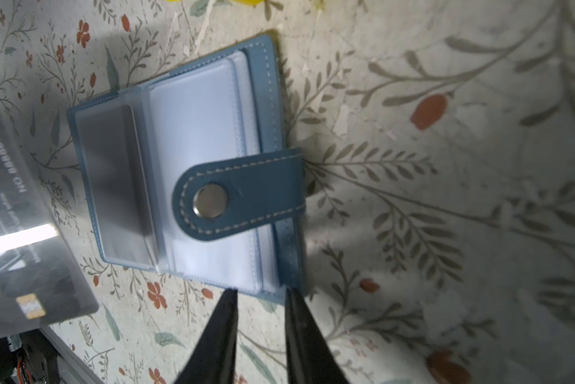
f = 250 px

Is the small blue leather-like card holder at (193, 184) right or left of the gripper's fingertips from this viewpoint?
left

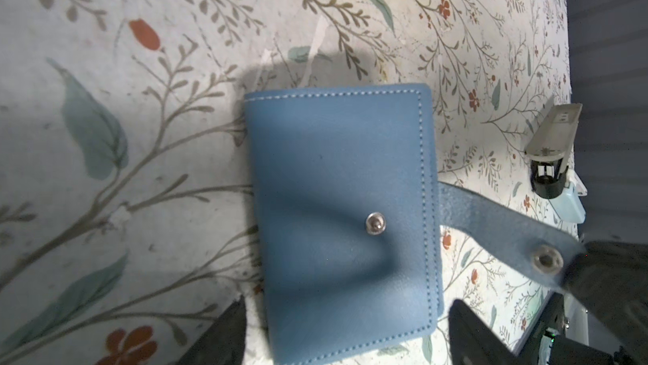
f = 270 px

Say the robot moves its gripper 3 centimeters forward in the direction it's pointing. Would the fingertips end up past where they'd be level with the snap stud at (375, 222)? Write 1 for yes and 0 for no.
1

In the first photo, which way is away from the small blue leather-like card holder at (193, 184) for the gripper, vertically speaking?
down

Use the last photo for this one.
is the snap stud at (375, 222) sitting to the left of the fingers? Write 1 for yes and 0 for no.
0

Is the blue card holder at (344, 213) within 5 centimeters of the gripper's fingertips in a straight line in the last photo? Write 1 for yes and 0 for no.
1

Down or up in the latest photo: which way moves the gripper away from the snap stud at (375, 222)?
down

